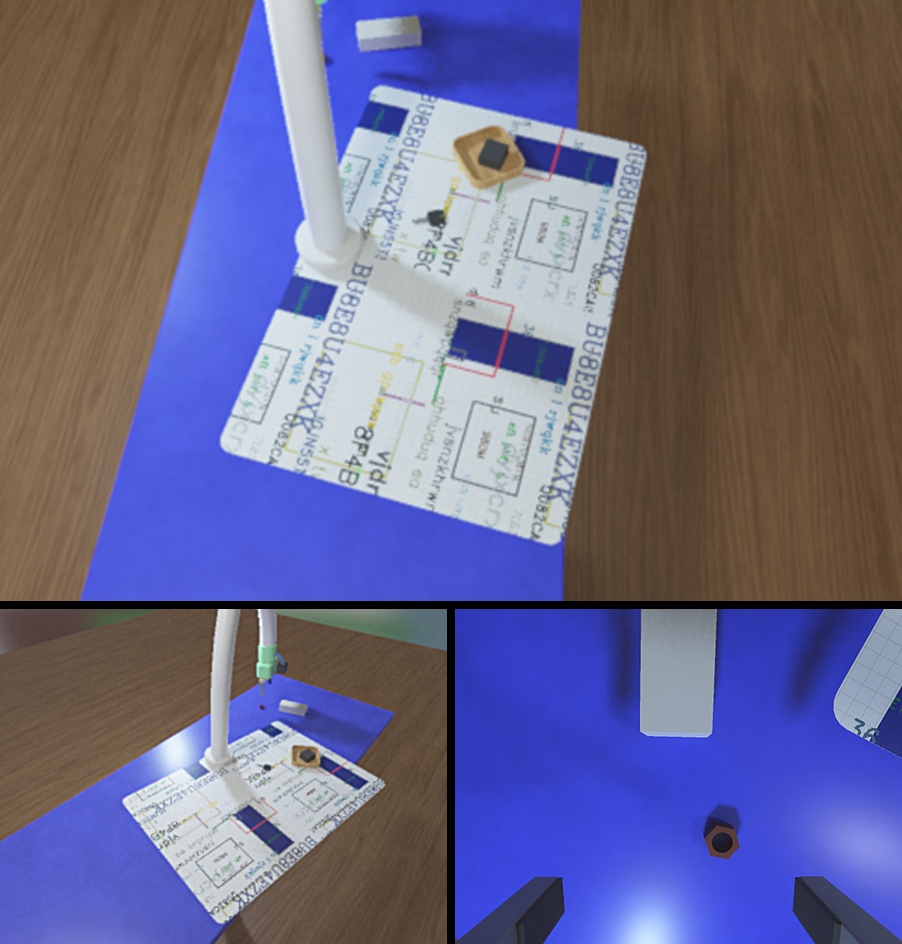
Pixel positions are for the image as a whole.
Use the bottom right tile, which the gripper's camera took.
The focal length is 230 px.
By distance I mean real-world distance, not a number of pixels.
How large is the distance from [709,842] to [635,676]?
112 millimetres

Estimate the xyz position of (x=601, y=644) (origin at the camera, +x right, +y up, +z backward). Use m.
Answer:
(-0.047, 0.081, -0.139)

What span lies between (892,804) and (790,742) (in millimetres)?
77

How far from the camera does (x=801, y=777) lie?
0.143m

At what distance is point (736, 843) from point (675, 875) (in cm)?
4.7

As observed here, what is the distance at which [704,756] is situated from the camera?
14.4cm

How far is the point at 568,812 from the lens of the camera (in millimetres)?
149

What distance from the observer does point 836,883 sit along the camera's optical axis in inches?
5.86

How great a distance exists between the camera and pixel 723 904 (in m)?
0.152

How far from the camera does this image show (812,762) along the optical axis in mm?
142

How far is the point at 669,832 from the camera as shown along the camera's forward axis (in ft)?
0.487

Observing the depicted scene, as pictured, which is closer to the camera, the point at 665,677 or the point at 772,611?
the point at 665,677

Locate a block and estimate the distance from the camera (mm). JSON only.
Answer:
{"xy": [677, 672], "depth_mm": 114}

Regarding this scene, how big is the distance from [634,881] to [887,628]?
8.72 inches

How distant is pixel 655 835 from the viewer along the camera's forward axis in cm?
14.9

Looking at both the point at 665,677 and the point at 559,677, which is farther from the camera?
the point at 559,677

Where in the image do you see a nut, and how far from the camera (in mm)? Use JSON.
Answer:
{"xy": [723, 849], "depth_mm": 143}

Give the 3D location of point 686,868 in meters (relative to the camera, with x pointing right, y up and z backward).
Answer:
(0.005, -0.061, -0.150)
